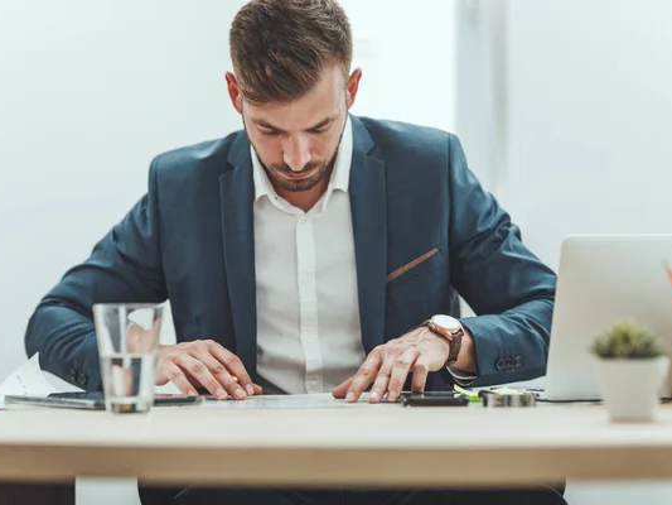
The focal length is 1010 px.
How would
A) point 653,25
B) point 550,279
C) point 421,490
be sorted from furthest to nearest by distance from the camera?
point 653,25, point 550,279, point 421,490

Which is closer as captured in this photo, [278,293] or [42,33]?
[278,293]

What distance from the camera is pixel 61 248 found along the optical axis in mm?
2594

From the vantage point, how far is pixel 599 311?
1287mm

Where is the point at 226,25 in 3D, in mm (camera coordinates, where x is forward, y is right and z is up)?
(2608, -284, 587)

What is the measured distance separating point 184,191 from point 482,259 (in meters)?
0.65

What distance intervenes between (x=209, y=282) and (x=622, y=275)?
104 cm

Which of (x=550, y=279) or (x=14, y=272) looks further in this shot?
(x=14, y=272)

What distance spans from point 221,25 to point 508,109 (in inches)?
30.4

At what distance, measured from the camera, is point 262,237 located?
2137 mm

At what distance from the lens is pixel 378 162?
2.15 m

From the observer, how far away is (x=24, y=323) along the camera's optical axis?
8.51 feet

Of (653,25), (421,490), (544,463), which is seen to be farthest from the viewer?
(653,25)

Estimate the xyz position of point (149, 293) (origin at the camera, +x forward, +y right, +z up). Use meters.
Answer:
(2.21, -0.41, -0.09)

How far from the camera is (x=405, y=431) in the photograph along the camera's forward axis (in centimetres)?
95

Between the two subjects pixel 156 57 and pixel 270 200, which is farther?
pixel 156 57

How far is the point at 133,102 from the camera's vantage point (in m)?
2.60

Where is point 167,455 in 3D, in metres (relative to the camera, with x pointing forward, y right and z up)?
(0.85, -0.14, -0.17)

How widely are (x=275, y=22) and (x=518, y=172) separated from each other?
0.89 meters

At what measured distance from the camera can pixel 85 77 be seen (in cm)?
261

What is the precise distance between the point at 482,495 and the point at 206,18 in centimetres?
154

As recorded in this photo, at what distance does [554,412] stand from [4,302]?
181 centimetres

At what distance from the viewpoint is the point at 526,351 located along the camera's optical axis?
176 centimetres
